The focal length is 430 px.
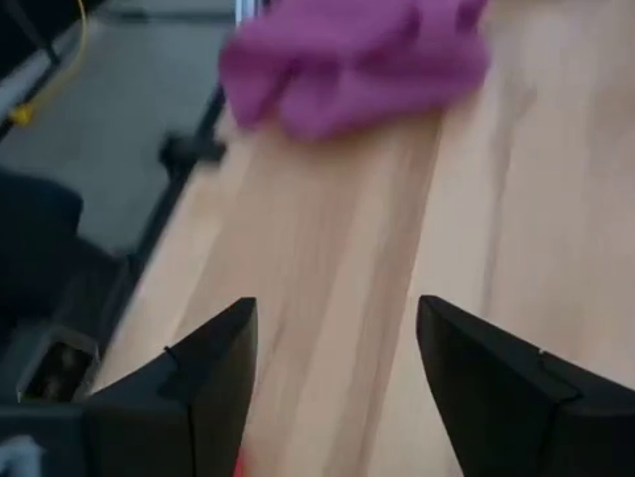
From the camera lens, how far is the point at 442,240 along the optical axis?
0.915ft

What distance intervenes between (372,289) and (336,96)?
0.140m

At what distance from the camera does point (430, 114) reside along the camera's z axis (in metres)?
0.330

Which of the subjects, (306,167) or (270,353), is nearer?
(270,353)

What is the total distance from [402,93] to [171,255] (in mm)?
204

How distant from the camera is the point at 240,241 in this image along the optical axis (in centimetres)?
30.7

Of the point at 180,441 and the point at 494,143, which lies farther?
the point at 494,143

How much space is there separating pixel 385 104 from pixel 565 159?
12.5 centimetres

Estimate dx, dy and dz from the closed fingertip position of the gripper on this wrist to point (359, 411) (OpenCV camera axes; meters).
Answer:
(0.018, 0.077, 0.129)

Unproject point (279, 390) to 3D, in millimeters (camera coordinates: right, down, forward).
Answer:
(-23, 90, 252)

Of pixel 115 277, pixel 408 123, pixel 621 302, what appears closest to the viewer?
pixel 621 302

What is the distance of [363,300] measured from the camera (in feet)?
0.885

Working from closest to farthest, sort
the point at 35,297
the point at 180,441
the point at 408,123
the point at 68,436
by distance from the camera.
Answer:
the point at 68,436 → the point at 180,441 → the point at 35,297 → the point at 408,123

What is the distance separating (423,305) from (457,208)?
201 mm

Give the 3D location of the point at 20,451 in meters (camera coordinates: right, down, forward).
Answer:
(-0.025, 0.018, 0.034)

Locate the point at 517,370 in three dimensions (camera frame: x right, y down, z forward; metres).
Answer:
(0.031, 0.020, 0.068)

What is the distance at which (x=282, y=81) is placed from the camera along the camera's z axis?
1.077 feet

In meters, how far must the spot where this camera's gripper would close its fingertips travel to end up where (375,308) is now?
0.161

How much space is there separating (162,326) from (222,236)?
76mm

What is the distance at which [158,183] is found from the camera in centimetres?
37.3

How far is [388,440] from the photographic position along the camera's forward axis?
0.229 meters

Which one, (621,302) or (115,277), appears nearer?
(621,302)

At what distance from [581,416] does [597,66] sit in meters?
0.350

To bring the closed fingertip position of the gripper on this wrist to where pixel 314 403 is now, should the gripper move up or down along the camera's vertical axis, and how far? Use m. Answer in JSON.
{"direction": "down", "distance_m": 0.076}

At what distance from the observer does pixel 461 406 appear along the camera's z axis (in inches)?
3.31

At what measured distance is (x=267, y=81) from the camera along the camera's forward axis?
1.081ft

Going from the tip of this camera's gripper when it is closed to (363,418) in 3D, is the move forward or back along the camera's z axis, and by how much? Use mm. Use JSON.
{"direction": "forward", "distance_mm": 127}
